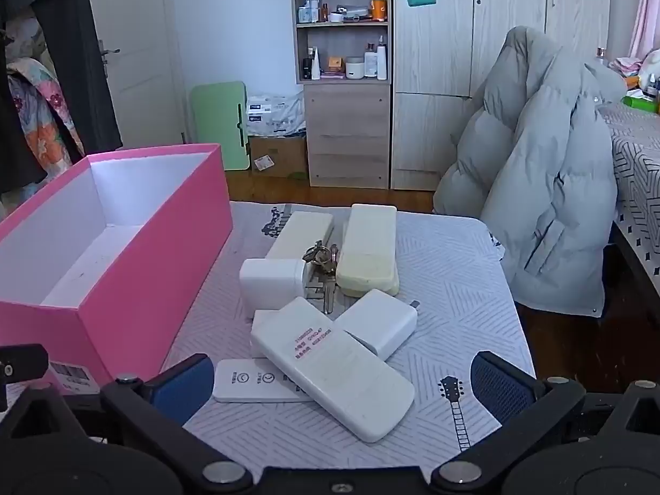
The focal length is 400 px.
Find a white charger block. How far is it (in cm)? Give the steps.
Location: (380, 321)
Opposite edges: (356, 302), (405, 339)
Apparent size = √((405 - 356)² + (339 - 302)²) = 61 px
Actual size ≈ 5.1 cm
Depth = focal length · actual size / apparent size = 400 · 5.1 / 61 = 33.4 cm
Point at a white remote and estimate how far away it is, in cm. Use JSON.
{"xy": [240, 380], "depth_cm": 29.1}
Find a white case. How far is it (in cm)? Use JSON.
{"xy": [339, 372], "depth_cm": 27.4}
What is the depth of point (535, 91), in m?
0.697
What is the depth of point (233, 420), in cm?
26.7
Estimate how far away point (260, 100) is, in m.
2.093
